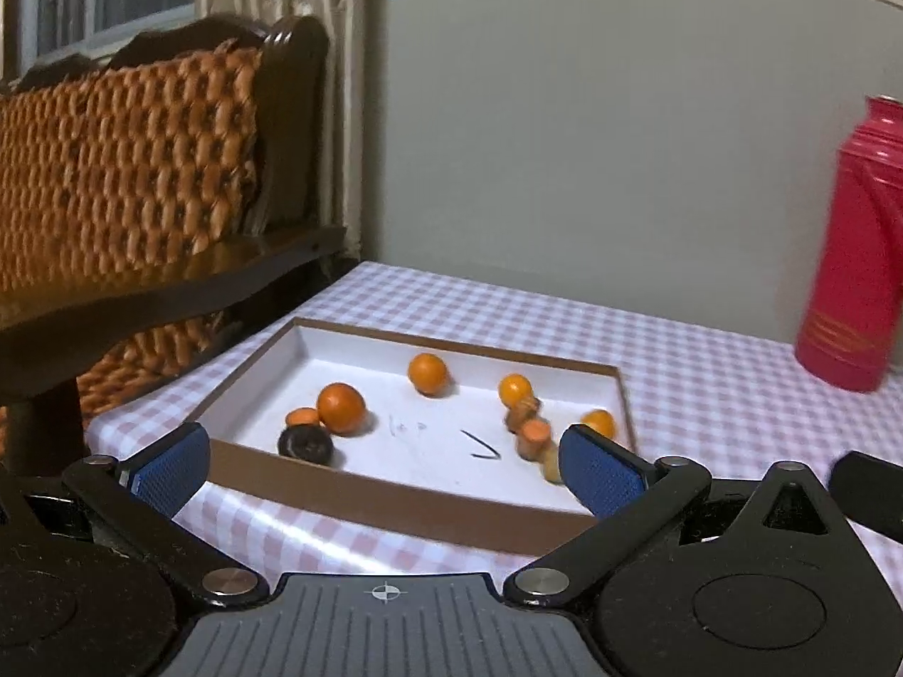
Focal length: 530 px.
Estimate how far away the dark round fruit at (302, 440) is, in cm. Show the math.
Real size ≈ 4.0 cm
Edges: (279, 436), (333, 447)
Apparent size = √((333 - 279)² + (447 - 436)²) = 55 px
Distance from the camera = focal length × real size / apparent size = 530 × 4.0 / 55 = 38.5 cm
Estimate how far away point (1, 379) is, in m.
0.343
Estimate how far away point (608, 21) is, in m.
0.631
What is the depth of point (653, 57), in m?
0.617
